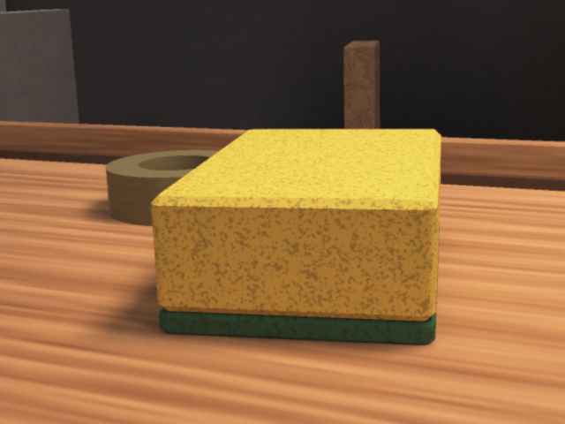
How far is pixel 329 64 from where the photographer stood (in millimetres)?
3516

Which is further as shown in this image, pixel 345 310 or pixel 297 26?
pixel 297 26

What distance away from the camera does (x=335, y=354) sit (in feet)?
0.675

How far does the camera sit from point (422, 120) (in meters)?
3.395

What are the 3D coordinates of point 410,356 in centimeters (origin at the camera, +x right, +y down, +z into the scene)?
(3.0, 3.4, 20.3)

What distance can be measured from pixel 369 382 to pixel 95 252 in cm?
13.6

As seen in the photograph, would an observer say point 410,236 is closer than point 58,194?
Yes

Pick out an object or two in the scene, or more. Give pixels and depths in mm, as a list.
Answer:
- sponge (305, 238): 207 mm

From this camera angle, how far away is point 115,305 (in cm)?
24.3

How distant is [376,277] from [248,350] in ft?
0.118

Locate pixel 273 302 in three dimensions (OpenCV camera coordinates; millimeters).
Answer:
(-2, 22, 213)

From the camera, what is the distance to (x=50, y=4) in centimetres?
408.8

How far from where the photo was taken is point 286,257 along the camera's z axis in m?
0.209

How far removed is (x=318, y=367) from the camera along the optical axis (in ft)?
0.653

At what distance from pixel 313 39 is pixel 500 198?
3247mm

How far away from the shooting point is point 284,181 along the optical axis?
0.225 metres

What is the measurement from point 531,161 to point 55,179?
279mm

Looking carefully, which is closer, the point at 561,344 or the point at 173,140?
the point at 561,344
